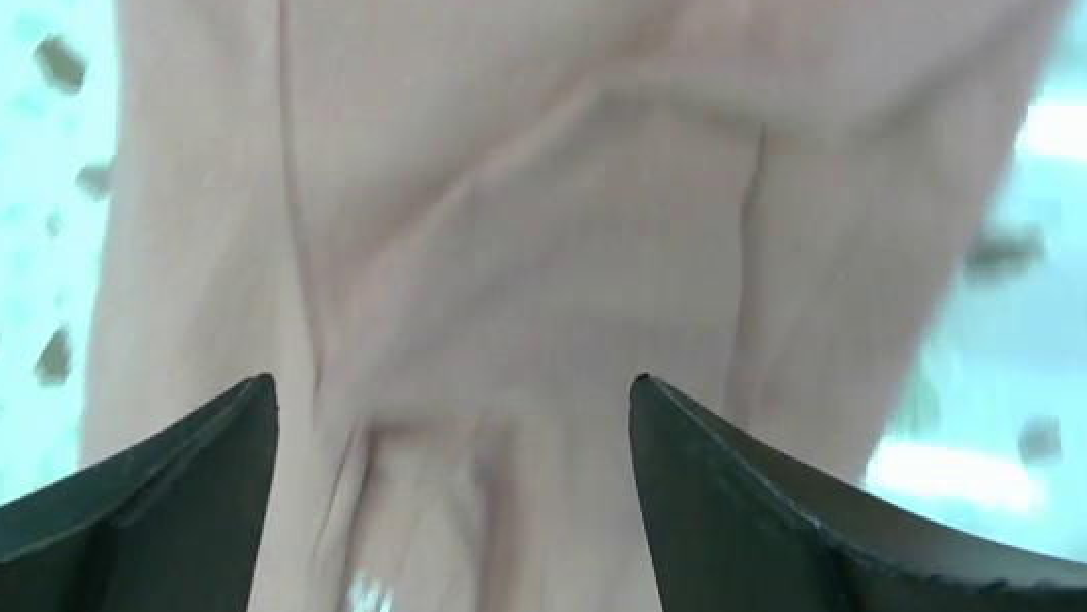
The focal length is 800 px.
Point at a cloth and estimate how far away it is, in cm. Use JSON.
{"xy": [531, 102], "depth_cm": 22.1}
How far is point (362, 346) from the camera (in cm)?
25.6
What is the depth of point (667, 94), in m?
0.208
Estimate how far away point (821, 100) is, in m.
0.196
